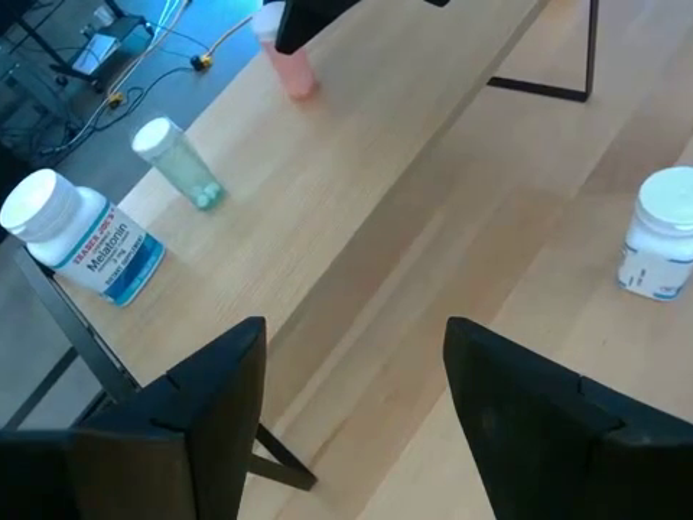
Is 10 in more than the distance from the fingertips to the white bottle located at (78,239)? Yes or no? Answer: yes
